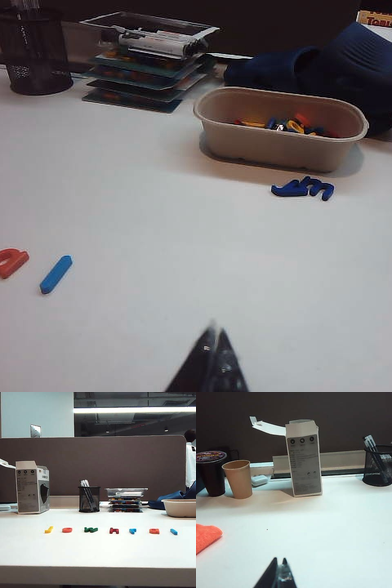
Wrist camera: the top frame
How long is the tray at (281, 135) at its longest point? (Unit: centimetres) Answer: Looks like 16.2 cm.
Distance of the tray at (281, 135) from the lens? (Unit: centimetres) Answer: It's 37.3 cm away.
